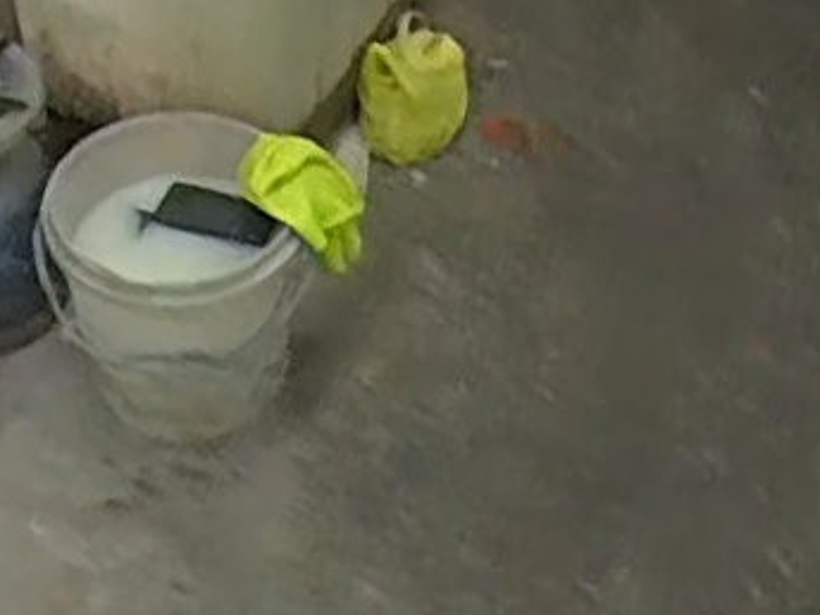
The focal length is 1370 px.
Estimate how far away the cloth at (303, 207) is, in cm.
157.3
